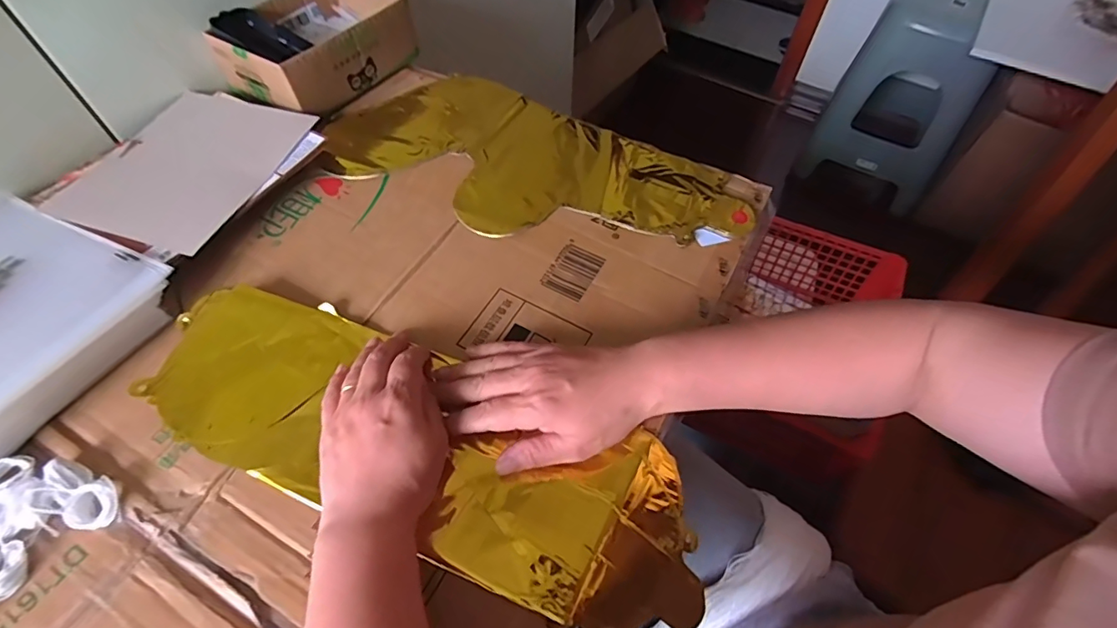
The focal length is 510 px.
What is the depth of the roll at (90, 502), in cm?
32.3
